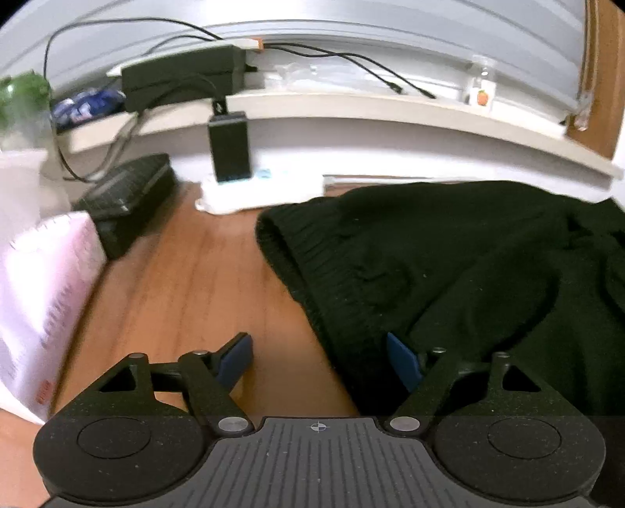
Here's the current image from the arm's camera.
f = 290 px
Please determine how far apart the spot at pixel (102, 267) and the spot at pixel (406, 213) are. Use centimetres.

26.7 cm

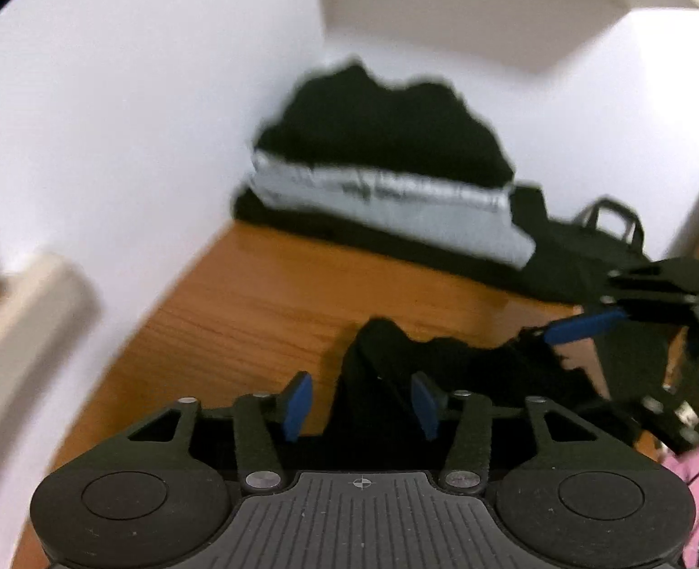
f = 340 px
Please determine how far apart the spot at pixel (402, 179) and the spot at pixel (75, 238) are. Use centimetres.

34.0 cm

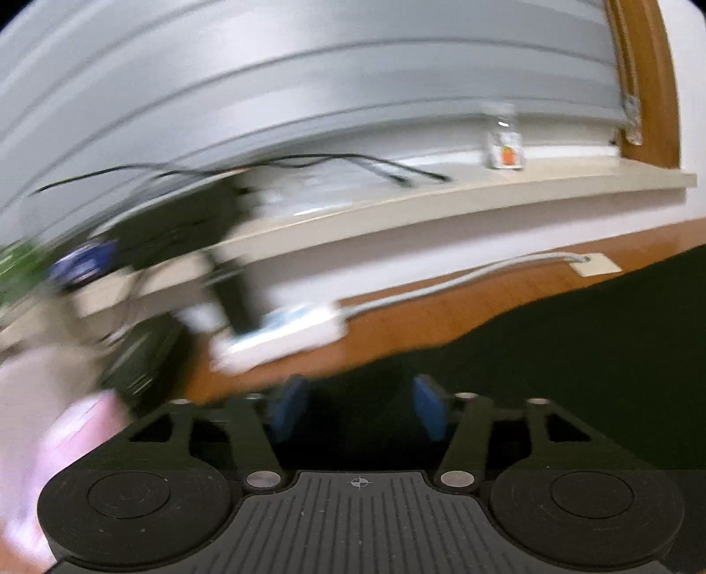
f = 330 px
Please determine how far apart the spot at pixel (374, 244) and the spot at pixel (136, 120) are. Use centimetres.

33.8 cm

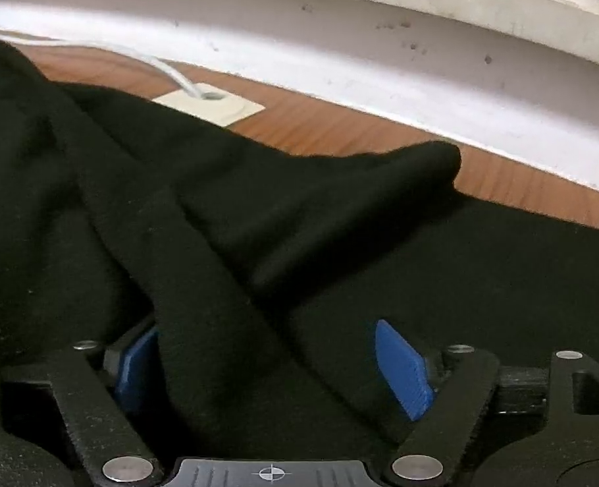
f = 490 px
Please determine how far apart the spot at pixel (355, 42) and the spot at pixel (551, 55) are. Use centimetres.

13.1 cm

